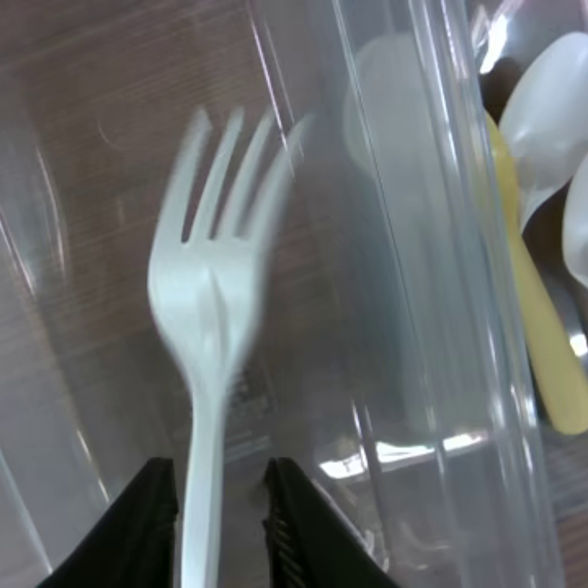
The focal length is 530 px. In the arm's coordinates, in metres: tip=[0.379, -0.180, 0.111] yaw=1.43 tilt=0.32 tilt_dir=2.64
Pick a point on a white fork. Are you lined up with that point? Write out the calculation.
White fork: pixel (209, 268)
Going straight down, the gripper lands at: (188, 330)
Error right in the image: about 0.008 m
Error up in the image: about 0.025 m
Image right, in the arm's axes = (cos(yaw), sin(yaw)) = (cos(1.43), sin(1.43)) = (0.140, 0.990)
Image up, in the arm's axes = (-sin(yaw), cos(yaw)) = (-0.990, 0.140)
Move = error right * image right + error up * image up = 0.008 * (0.140, 0.990) + 0.025 * (-0.990, 0.140) = (-0.024, 0.011) m
New position = tip + move = (0.379, -0.180) + (-0.024, 0.011) = (0.355, -0.169) m
Distance to move = sqrt((-0.024)^2 + 0.011^2) = 0.026 m
Lined up (within 0.02 m)? 0.026 >= 0.02, so no
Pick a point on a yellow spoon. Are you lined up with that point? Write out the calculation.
Yellow spoon: pixel (564, 389)
Going straight down, the gripper lands at: (188, 330)
Error right in the image: about 0.163 m
Error up in the image: about -0.027 m
Image right, in the arm's axes = (cos(yaw), sin(yaw)) = (cos(1.43), sin(1.43)) = (0.140, 0.990)
Image up, in the arm's axes = (-sin(yaw), cos(yaw)) = (-0.990, 0.140)
Move = error right * image right + error up * image up = 0.163 * (0.140, 0.990) + (-0.027) * (-0.990, 0.140) = (0.050, 0.158) m
New position = tip + move = (0.379, -0.180) + (0.050, 0.158) = (0.429, -0.022) m
Distance to move = sqrt(0.050^2 + 0.158^2) = 0.166 m
Lined up (within 0.02 m)? 0.166 >= 0.02, so no
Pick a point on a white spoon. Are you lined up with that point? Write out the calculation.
White spoon: pixel (554, 111)
Going straight down, the gripper lands at: (188, 330)
Error right in the image: about 0.140 m
Error up in the image: about 0.088 m
Image right, in the arm's axes = (cos(yaw), sin(yaw)) = (cos(1.43), sin(1.43)) = (0.140, 0.990)
Image up, in the arm's axes = (-sin(yaw), cos(yaw)) = (-0.990, 0.140)
Move = error right * image right + error up * image up = 0.140 * (0.140, 0.990) + 0.088 * (-0.990, 0.140) = (-0.068, 0.151) m
New position = tip + move = (0.379, -0.180) + (-0.068, 0.151) = (0.311, -0.029) m
Distance to move = sqrt((-0.068)^2 + 0.151^2) = 0.166 m
Lined up (within 0.02 m)? 0.166 >= 0.02, so no
